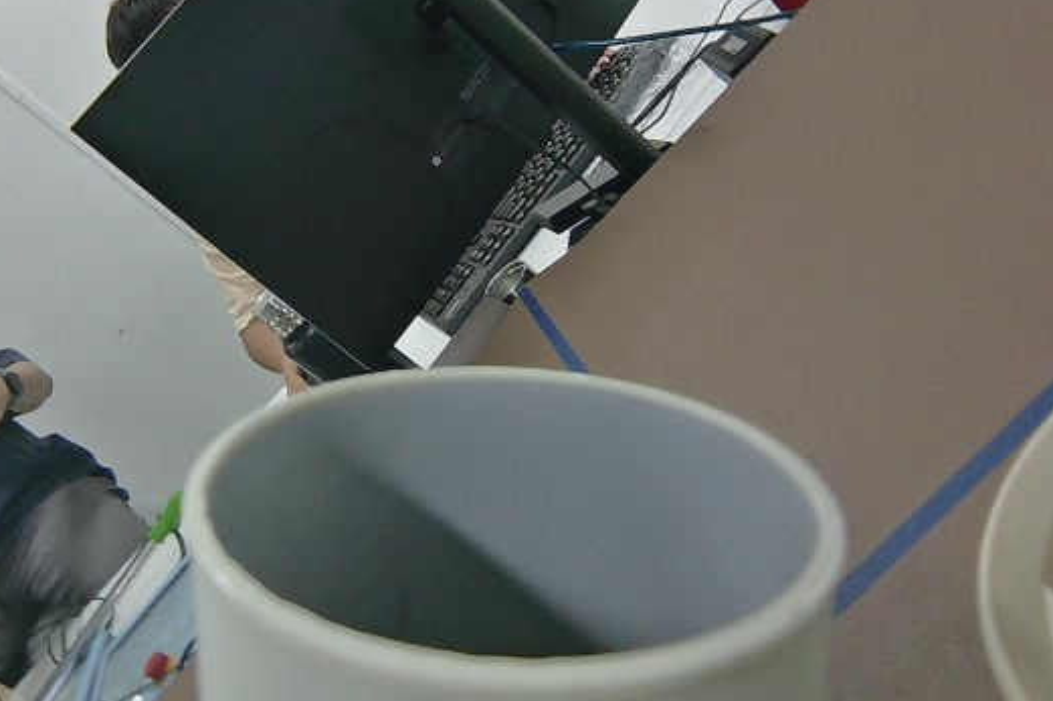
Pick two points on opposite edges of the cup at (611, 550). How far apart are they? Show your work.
Physical size: about 7.8 cm
Edge pixels: (193, 550), (843, 550)
Size in the image = 843 - 193 = 650 px
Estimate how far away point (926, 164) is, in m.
0.472
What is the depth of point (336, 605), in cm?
14.7
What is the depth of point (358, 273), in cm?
79.0
